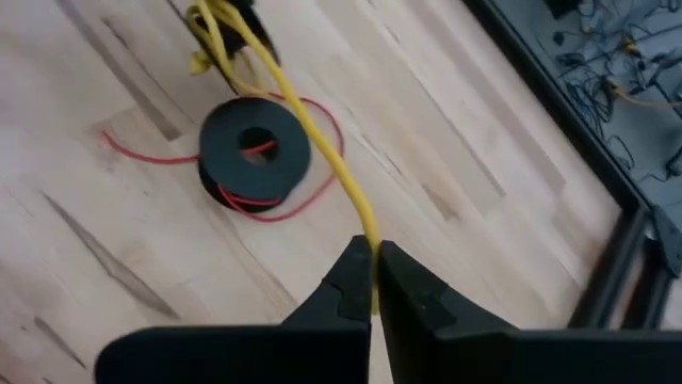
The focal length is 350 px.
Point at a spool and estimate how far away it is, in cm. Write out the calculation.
Position in the image: (249, 122)
Edges: (252, 211), (257, 97)
Span in the image = sqrt((257 - 252)**2 + (211 - 97)**2) = 114 px
Physical span ~ 7.3 cm
Distance = focal length * physical span / span in the image = 350 * 7.3 / 114 = 22.4 cm
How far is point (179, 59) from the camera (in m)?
0.241
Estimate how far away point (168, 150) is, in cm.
22.0
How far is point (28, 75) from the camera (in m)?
0.201
